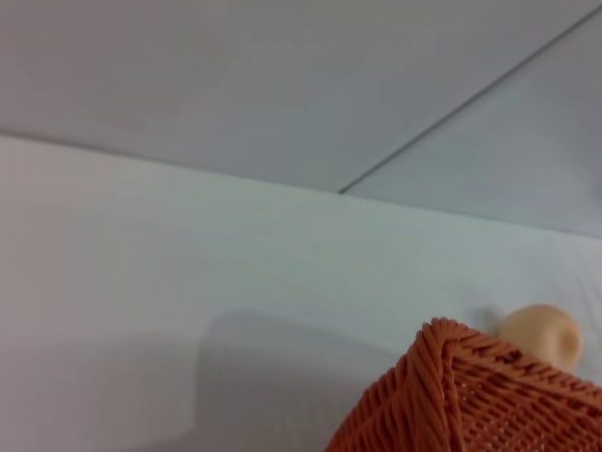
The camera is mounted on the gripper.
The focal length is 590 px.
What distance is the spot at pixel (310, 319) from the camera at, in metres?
0.358 m
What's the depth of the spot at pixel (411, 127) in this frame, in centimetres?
39.1 cm
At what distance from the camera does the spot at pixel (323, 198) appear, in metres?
0.428 m
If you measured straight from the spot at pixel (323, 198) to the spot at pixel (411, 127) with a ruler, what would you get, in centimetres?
8.2 cm
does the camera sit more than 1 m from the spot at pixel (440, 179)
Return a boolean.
false
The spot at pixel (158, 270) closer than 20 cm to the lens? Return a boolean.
false
